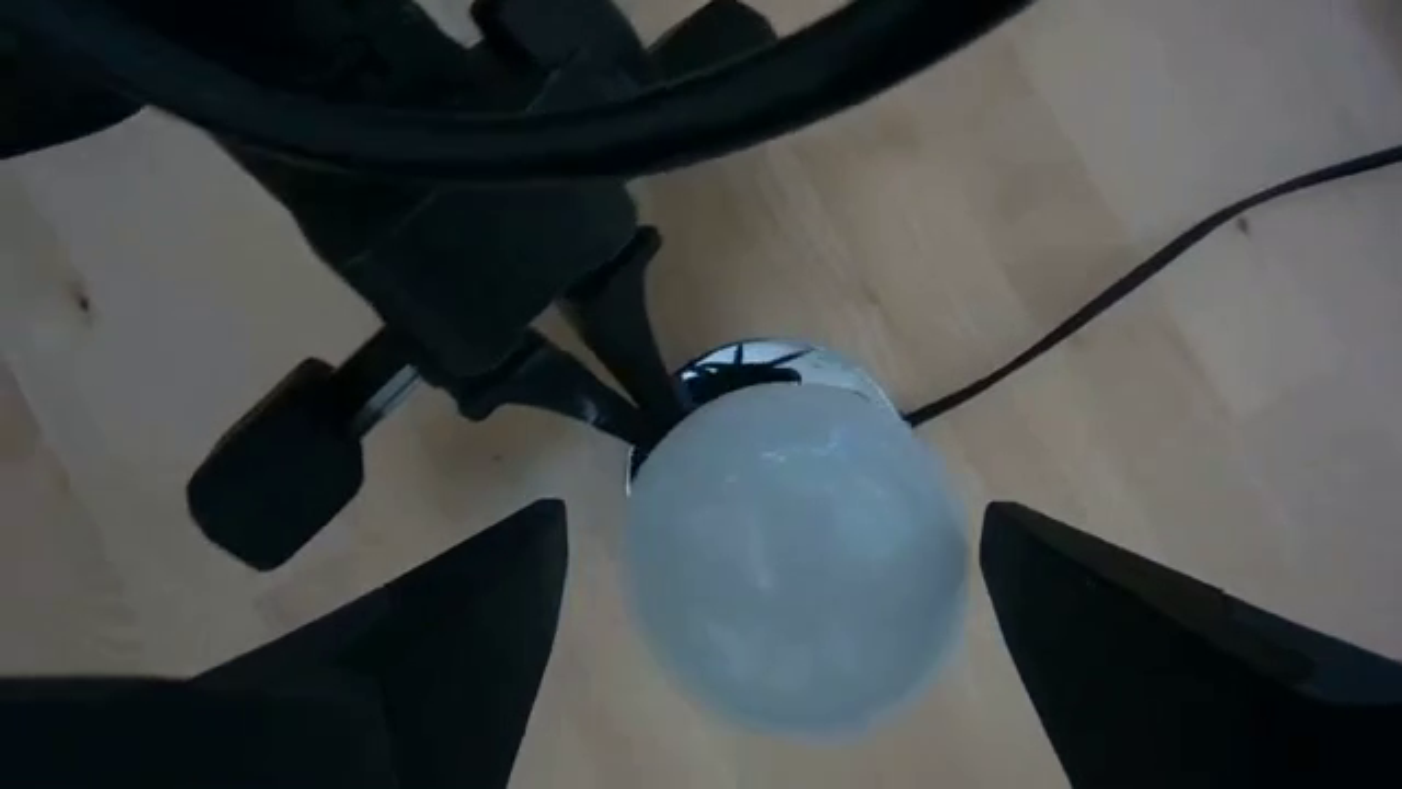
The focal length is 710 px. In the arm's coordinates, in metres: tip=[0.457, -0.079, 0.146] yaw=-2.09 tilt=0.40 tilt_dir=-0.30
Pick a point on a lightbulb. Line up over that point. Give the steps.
Lightbulb: pixel (796, 549)
Where the gripper would land: (774, 519)
Offset right in the image ≈ 0.003 m
Offset up in the image ≈ -0.004 m
Image right, in the arm's axes = (cos(yaw), sin(yaw)) = (cos(-2.09), sin(-2.09)) = (-0.496, -0.868)
Image up, in the arm's axes = (-sin(yaw), cos(yaw)) = (0.868, -0.496)
Move = offset right · image right + offset up · image up = 0.003 · (-0.496, -0.868) + (-0.004) · (0.868, -0.496) = (-0.005, -0.001) m
Goal = tip + move = (0.457, -0.079) + (-0.005, -0.001) = (0.452, -0.080) m
Length of the move = √((-0.005)² + (-0.001)²) = 0.005 m
Already lined up (within 0.02 m)? 0.005 < 0.02, so yes
